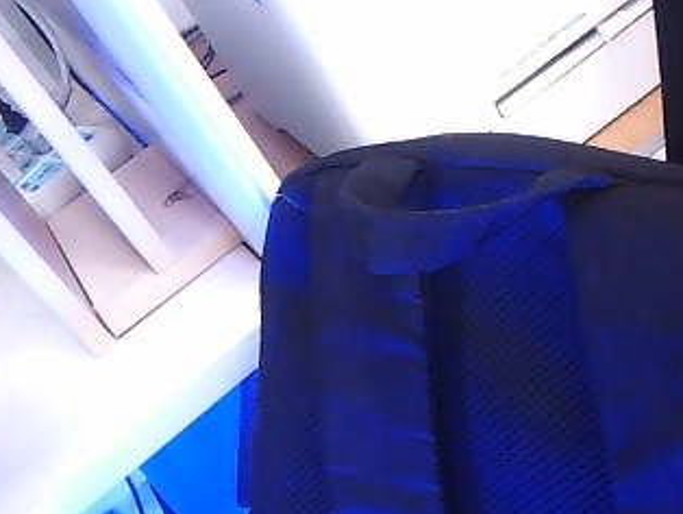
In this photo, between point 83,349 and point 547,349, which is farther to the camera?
point 83,349

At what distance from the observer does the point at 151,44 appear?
492mm

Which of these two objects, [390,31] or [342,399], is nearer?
[342,399]

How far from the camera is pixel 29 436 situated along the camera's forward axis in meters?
0.639

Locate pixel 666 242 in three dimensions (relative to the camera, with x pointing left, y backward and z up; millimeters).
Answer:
(-116, -352, 5)

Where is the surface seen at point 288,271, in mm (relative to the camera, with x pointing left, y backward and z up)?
(27, -507, -7)

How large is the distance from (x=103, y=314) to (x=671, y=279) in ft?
1.384

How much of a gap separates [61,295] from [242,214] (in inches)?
5.18

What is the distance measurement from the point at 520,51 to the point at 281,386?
0.836ft

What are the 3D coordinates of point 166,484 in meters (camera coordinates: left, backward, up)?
(0.171, -0.961, -0.222)

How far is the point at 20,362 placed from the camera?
713mm

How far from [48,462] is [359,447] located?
0.795ft

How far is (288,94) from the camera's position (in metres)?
0.691

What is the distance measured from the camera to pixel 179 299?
673 mm

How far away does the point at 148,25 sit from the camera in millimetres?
487

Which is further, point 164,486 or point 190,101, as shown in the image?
point 164,486

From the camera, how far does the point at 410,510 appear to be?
0.456 m

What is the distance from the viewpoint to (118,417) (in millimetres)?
611

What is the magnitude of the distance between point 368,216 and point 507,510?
0.499ft

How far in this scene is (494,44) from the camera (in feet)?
1.955

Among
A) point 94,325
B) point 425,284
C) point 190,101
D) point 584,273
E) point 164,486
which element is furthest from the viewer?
point 164,486

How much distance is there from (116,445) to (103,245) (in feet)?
0.632

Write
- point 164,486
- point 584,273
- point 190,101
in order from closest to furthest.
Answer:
point 584,273
point 190,101
point 164,486
